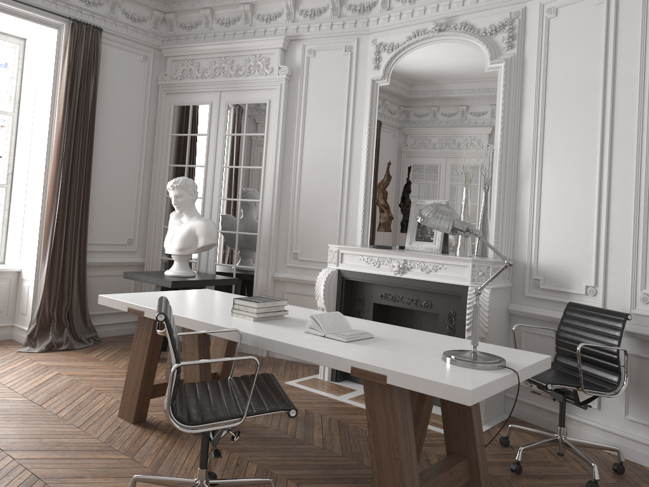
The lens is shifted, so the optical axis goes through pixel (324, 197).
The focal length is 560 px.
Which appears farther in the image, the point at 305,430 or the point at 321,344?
the point at 305,430

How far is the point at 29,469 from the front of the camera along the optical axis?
2.77 m

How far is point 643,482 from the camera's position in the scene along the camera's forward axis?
3.11 m

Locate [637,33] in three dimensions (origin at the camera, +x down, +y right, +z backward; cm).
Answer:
(-106, 202, -362)

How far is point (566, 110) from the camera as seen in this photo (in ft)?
13.1

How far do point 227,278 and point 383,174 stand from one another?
5.69 ft

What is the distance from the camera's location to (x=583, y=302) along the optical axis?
3754mm

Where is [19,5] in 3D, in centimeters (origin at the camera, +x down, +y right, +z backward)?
(-174, -276, -507)

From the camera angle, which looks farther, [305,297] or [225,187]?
[225,187]

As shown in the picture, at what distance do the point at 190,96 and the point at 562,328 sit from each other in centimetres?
429

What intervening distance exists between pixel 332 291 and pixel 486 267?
1.36 m

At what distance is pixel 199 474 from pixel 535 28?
3.75 metres

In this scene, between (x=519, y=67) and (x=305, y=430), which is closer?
(x=305, y=430)

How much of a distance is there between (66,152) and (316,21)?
2710 millimetres

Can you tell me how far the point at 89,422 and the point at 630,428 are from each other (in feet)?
10.9

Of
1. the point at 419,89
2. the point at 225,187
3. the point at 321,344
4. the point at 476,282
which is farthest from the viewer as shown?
the point at 225,187

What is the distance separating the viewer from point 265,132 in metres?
5.59

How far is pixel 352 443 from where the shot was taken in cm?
339

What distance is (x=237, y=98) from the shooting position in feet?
18.9

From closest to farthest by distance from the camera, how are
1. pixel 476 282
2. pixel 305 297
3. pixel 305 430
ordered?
pixel 305 430, pixel 476 282, pixel 305 297

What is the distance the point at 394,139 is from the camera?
16.3 ft

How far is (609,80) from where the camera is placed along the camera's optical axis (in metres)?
3.74

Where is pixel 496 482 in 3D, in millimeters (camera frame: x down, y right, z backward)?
(1515, 916, -2981)
